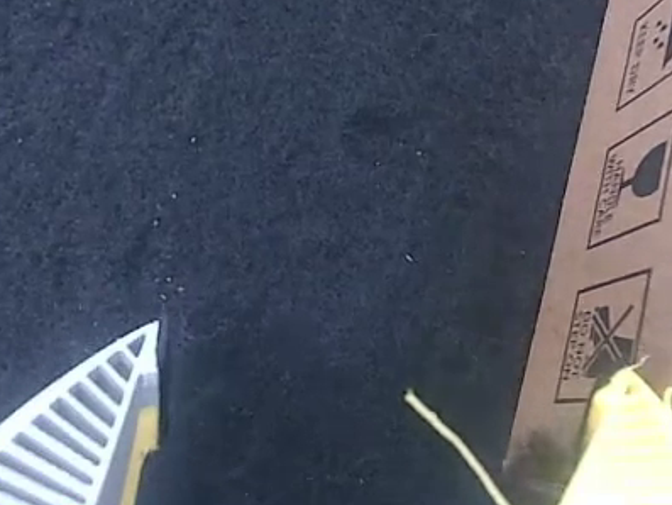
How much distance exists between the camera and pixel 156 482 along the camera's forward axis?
14.6cm

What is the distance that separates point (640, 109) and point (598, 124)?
15 mm

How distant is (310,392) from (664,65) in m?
0.095

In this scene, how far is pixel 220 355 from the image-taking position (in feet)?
0.505

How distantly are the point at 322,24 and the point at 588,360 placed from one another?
0.299 ft

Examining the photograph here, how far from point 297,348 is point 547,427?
1.96 inches

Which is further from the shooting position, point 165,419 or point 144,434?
point 165,419

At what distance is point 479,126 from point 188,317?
0.260ft

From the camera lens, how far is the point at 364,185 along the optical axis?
16.9cm

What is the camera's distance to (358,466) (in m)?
0.156

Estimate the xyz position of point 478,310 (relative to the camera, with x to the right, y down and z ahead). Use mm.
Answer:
(30, 12, 169)

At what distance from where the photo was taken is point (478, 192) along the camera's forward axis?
0.175 metres

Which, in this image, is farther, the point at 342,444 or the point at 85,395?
the point at 342,444

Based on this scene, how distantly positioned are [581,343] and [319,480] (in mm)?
57

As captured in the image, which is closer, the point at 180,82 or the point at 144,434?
the point at 144,434

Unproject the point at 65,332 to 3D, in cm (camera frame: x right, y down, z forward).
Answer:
(-5.3, 1.6, 14.7)

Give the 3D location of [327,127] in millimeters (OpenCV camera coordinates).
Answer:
(-2, -28, 170)

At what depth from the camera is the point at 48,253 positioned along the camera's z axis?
0.491 feet

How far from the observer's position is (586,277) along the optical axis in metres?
0.157

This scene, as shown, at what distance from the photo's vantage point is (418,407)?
0.162 m

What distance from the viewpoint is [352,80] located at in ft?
0.571
